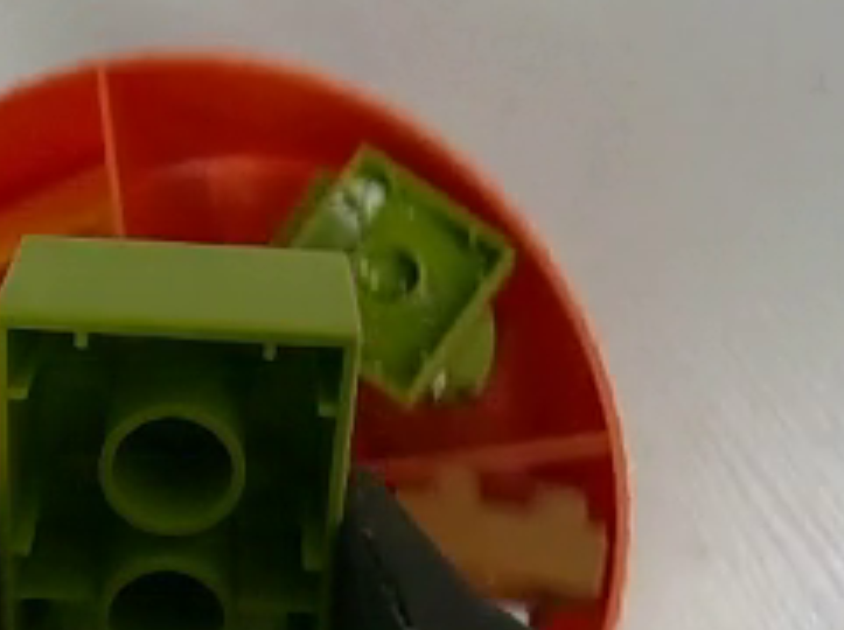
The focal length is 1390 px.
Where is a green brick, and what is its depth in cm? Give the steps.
Position in the image: (432, 264)
Endpoints: (299, 212), (495, 348)
Apparent span = √((495 − 299)² + (348 − 212)²) = 239 px
Physical span ≈ 4.0 cm
Distance = focal length × physical span / apparent span = 1390 × 4.0 / 239 = 23.3 cm
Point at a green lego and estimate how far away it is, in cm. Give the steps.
Position in the image: (173, 379)
Endpoints: (0, 556), (329, 563)
Apparent span = √((329 − 0)² + (563 − 556)²) = 329 px
Physical span ≈ 2.9 cm
Distance = focal length × physical span / apparent span = 1390 × 2.9 / 329 = 12.3 cm
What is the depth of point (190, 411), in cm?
11.9
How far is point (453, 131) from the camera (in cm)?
31.4
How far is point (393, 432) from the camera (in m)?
0.234
